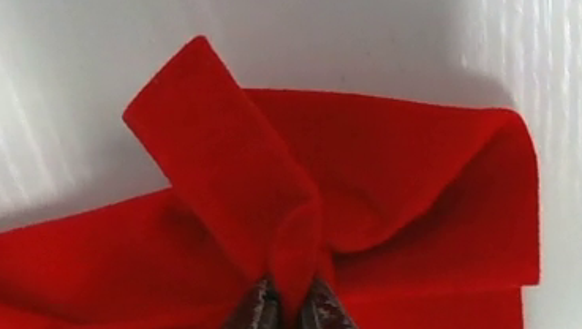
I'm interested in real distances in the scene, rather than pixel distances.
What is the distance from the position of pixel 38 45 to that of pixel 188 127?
0.131ft

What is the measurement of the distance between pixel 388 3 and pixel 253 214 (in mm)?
53

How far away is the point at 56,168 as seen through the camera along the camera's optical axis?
16.3 cm

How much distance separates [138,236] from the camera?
6.13 inches

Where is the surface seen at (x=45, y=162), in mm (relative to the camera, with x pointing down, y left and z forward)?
(0, 58, 163)

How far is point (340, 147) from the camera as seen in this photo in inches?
5.78

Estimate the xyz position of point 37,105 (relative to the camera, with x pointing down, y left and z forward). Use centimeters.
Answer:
(-1.3, 5.8, 15.7)

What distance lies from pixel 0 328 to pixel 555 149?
13.9 centimetres

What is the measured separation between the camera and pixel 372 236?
0.485ft

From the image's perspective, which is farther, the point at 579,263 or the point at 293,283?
the point at 579,263

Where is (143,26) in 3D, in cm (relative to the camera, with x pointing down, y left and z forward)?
(-3.0, 3.2, 15.0)

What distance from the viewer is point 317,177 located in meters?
0.148

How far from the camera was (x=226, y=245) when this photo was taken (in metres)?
0.148

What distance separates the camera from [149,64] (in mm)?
153

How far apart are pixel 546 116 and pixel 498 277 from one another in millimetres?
38

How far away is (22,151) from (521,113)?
0.116m

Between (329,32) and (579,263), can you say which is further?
(579,263)

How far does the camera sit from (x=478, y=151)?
0.148m

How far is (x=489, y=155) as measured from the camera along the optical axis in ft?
0.490

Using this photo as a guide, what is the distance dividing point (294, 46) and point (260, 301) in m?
0.057

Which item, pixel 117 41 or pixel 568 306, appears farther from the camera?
pixel 568 306
